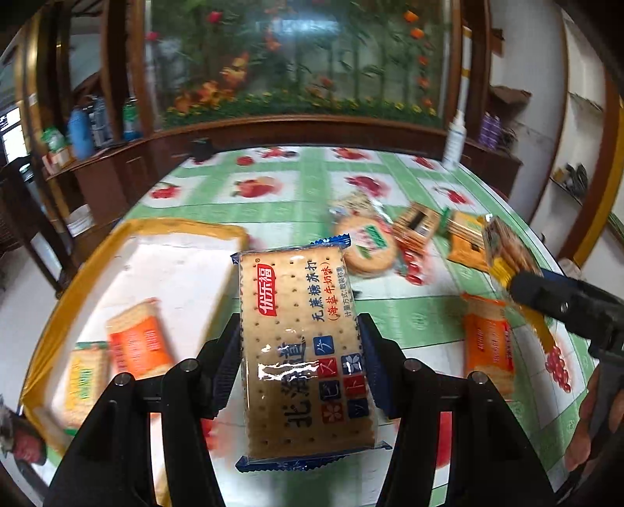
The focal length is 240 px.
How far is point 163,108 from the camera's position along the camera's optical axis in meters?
1.040

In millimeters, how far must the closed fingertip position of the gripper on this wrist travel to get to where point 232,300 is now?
117

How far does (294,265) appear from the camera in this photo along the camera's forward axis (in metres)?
0.123

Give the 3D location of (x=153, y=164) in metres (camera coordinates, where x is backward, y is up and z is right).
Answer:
(-1.179, 0.551, -0.888)

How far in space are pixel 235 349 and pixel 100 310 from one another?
0.238m

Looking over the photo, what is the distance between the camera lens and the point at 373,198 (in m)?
0.393

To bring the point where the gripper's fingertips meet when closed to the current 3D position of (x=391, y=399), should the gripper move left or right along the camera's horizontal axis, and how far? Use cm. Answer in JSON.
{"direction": "right", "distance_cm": 2.9}

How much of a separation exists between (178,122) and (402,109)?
1.274 m

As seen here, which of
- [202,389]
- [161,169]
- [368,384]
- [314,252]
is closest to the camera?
[202,389]

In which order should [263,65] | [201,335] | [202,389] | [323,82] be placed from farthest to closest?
[323,82], [263,65], [201,335], [202,389]

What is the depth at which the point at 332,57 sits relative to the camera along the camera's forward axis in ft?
3.061

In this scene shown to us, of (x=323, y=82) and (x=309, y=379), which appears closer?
(x=309, y=379)

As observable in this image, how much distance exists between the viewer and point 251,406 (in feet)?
0.277

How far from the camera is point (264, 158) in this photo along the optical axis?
0.537 m

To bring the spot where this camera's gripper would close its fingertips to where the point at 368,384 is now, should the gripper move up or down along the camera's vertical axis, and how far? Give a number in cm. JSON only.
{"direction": "down", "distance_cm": 2.0}

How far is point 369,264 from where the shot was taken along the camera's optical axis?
0.243 m

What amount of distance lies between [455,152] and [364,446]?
67.5 centimetres

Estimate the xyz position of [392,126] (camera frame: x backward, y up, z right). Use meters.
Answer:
(-1.103, 0.700, 0.503)

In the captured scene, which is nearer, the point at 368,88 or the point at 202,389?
the point at 202,389

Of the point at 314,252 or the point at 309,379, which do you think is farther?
the point at 314,252

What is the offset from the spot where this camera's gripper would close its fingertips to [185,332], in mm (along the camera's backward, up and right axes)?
(-71, -38, -109)

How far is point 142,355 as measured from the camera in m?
0.159

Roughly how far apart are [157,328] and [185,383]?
15.3 cm

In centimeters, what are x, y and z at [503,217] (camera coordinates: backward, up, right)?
(-36.6, 8.0, 42.6)

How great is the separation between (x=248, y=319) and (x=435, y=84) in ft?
5.178

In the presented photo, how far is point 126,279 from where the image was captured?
0.246m

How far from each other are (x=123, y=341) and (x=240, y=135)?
1.214 metres
